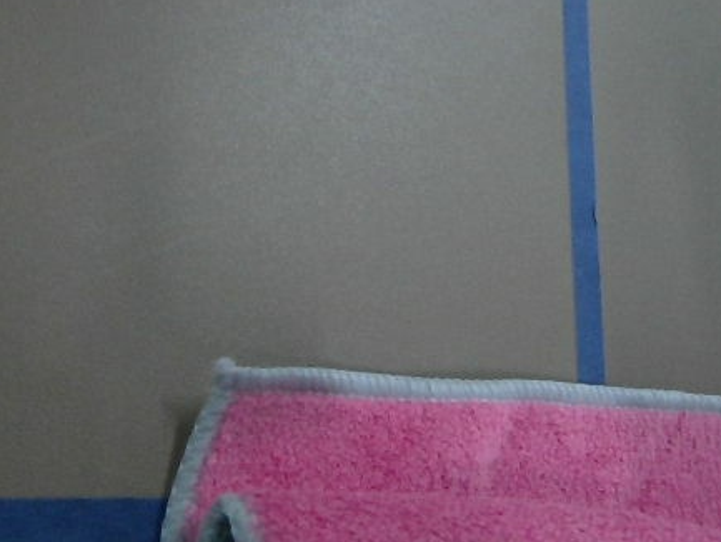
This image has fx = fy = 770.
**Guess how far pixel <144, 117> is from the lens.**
approx. 17.7 cm

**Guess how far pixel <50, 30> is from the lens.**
approx. 17.0 cm

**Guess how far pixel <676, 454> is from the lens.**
approx. 22.5 cm

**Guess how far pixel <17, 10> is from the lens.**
approx. 16.8 cm

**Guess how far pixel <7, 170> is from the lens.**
approx. 16.3 cm

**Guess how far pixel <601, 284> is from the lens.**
approx. 22.7 cm

